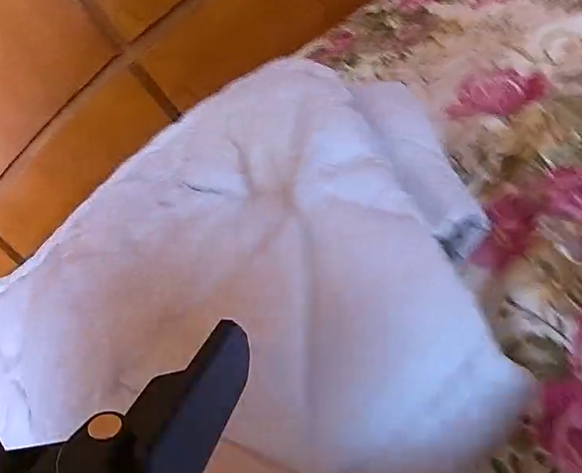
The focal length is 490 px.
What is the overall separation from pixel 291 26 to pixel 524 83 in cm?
39.1

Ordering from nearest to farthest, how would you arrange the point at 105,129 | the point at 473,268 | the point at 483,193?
1. the point at 473,268
2. the point at 483,193
3. the point at 105,129

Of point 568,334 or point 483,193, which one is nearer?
point 568,334

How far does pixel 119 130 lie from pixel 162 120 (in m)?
0.065

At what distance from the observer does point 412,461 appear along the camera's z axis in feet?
0.413

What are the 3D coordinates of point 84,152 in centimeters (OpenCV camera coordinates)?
(-30.0, -11.1, 65.7)

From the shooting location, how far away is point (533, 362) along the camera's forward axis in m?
0.141

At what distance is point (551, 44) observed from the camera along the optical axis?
0.881ft

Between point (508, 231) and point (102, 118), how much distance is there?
0.591 metres

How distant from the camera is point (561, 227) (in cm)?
16.5

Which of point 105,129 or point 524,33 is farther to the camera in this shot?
point 105,129

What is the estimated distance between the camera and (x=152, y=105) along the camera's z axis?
62.8 cm

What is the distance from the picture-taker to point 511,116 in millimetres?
244

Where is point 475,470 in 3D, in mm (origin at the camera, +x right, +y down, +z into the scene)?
(53, 74, 134)

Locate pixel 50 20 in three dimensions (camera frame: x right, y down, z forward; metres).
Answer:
(-0.330, -0.265, 0.549)

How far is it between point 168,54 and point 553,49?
47.4 cm

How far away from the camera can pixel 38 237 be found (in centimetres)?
73.1

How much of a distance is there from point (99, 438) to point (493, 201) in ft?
0.595

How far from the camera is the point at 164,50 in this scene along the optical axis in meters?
0.588

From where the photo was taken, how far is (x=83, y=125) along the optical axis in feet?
2.085

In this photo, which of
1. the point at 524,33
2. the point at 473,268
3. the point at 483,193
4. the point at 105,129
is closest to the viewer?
the point at 473,268

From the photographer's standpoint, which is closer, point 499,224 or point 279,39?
point 499,224

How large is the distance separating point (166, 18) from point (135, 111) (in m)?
0.132
